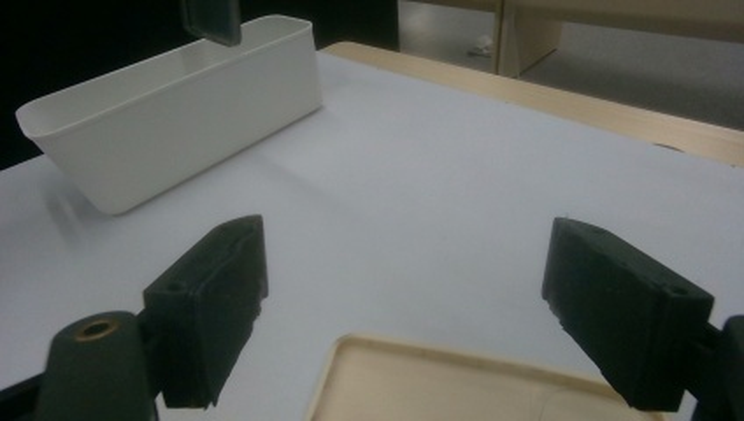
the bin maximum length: 26 cm
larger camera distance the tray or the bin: the bin
